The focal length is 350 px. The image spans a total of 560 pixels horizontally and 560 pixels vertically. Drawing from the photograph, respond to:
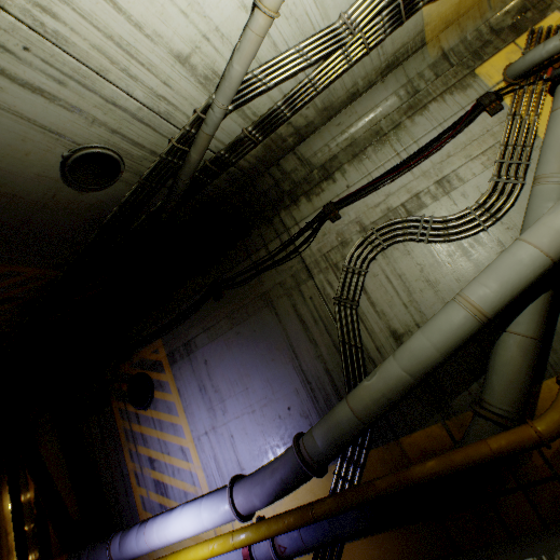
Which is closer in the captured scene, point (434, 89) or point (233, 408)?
point (434, 89)

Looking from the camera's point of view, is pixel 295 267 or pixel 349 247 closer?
pixel 349 247

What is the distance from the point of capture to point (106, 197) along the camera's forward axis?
5.51 meters

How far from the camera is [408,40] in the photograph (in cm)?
533

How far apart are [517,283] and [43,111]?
5900 millimetres

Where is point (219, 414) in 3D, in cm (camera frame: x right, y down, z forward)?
(-124, 271, 717)

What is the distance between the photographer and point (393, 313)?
19.2ft

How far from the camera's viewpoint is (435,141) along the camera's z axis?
573 centimetres

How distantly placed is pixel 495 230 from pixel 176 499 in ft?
25.8

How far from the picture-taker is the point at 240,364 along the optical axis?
7074mm

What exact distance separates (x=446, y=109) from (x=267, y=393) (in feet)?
19.6

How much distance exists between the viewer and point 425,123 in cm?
588

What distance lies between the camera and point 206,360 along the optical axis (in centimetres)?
745

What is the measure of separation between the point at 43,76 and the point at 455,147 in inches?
231

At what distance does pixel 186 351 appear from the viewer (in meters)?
7.72

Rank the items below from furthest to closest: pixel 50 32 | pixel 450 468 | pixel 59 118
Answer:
pixel 450 468 → pixel 59 118 → pixel 50 32

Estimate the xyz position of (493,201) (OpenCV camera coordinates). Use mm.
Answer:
(3233, -1209, 5278)

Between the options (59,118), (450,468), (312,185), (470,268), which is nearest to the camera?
(59,118)

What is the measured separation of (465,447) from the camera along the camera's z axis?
4395 millimetres

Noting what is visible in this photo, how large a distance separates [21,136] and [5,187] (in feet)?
3.05

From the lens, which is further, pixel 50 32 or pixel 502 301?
pixel 502 301

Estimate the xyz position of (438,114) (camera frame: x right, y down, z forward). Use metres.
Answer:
(2.70, -2.83, 5.80)

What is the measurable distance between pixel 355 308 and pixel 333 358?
0.98m
